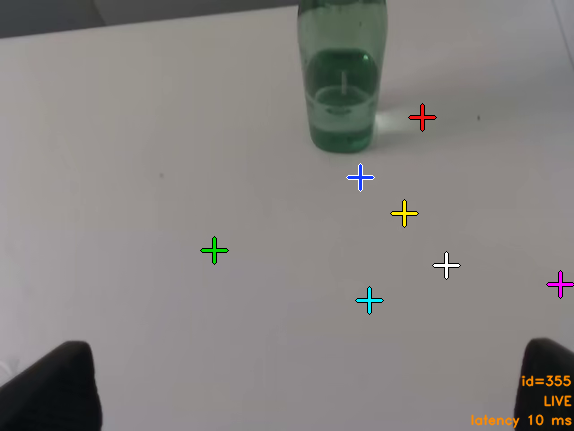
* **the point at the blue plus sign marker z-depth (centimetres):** 49.2
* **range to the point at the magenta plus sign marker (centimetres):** 42.9
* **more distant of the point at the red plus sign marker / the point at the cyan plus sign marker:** point at the red plus sign marker
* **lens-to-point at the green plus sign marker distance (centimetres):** 46.9
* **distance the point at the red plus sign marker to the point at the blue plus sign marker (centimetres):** 10.7
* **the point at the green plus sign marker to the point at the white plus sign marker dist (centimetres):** 23.4
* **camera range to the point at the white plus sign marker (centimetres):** 44.4
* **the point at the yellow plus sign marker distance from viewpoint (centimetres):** 47.1
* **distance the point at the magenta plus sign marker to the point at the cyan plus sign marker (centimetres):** 18.0
